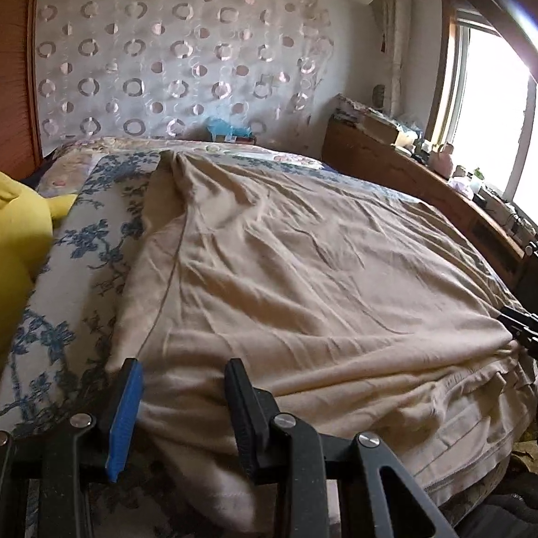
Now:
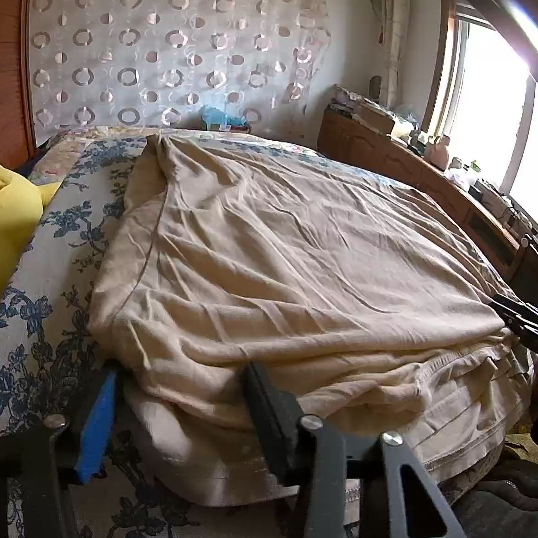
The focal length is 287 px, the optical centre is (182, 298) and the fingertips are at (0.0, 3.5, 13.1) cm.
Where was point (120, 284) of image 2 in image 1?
[142, 313]
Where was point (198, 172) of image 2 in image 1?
[216, 191]
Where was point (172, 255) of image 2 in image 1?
[193, 282]
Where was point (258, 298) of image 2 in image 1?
[281, 326]
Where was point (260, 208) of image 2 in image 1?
[279, 229]
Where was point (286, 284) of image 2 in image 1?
[308, 308]
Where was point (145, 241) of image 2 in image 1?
[166, 267]
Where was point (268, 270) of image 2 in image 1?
[290, 294]
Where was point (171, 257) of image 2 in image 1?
[192, 285]
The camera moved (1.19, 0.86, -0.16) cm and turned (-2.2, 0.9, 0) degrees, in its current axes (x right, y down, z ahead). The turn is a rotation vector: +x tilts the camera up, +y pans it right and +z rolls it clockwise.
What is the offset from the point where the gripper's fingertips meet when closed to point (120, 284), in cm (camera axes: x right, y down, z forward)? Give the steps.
Match in image 1: (142, 313)
Lens distortion: too large to triangulate
Depth: about 13.7 cm
Right of the camera = (x - centre x) * depth / focal length = (120 - 182) * 13.7 / 287 = -3.0 cm
Down from the camera = (y - centre y) * depth / focal length = (284 - 298) * 13.7 / 287 = -0.7 cm
Offset = (right, down, depth) - fingertips = (-3.0, -0.7, 13.7) - (0.0, 3.5, 13.1) = (-3.0, -4.2, 0.6) cm
Between the fingers? no
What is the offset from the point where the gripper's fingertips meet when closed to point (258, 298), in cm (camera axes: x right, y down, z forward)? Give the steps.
Match in image 1: (281, 326)
Lens distortion: too large to triangulate
Depth: about 14.1 cm
Right of the camera = (x - centre x) * depth / focal length = (258 - 182) * 14.1 / 287 = 3.7 cm
Down from the camera = (y - centre y) * depth / focal length = (298 - 298) * 14.1 / 287 = 0.0 cm
Offset = (right, down, depth) - fingertips = (3.7, 0.0, 14.1) - (0.0, 3.5, 13.1) = (3.7, -3.5, 1.0) cm
Between the fingers? no
